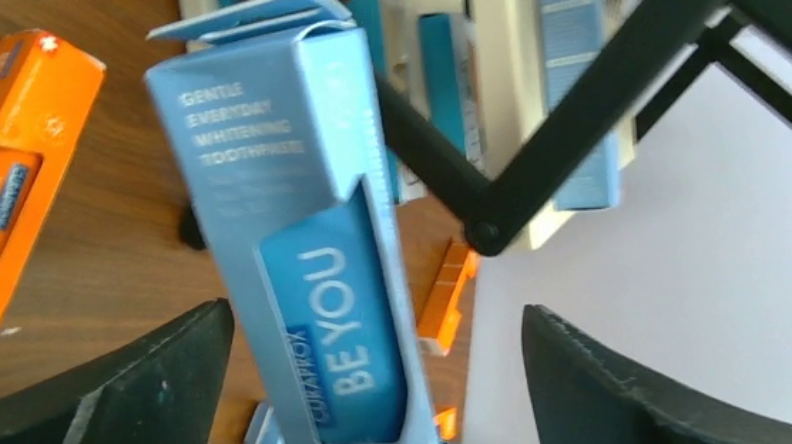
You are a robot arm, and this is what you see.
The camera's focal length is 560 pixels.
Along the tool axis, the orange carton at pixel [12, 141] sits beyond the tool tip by 4.5 inches.
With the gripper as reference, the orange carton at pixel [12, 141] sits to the left.
